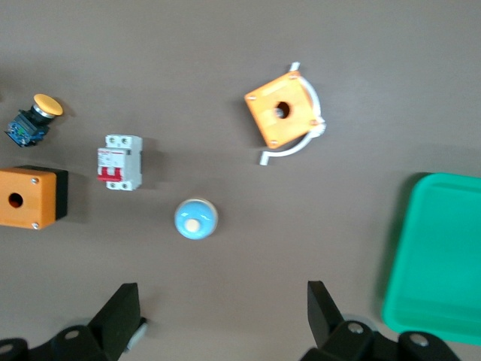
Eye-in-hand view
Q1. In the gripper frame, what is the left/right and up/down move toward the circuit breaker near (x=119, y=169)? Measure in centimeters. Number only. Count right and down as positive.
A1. -15, -5

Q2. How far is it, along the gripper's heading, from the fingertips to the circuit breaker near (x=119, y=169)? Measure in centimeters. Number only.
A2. 23

